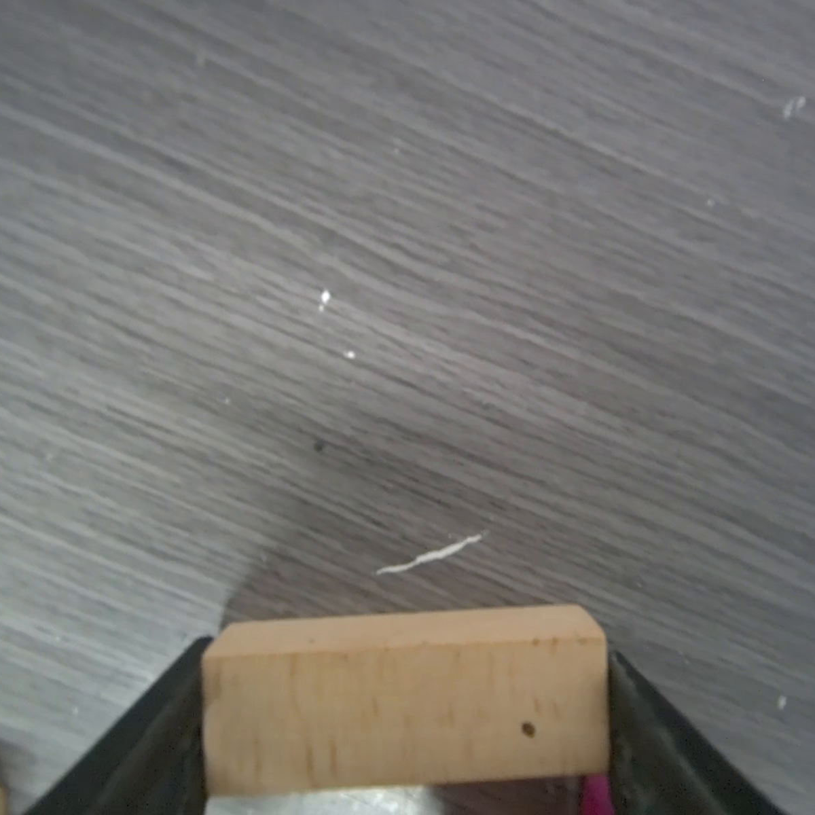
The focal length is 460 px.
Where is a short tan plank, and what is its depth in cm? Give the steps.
Position in the image: (445, 697)
Edge pixels: (204, 711), (606, 688)
Span in pixels = √((606 − 204)² + (711 − 688)²) = 403 px
Physical span ≈ 7.3 cm
Depth = focal length × physical span / span in pixels = 460 × 7.3 / 403 = 8.3 cm
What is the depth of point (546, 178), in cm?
10.1
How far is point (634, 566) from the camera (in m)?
0.100
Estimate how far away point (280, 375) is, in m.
0.098
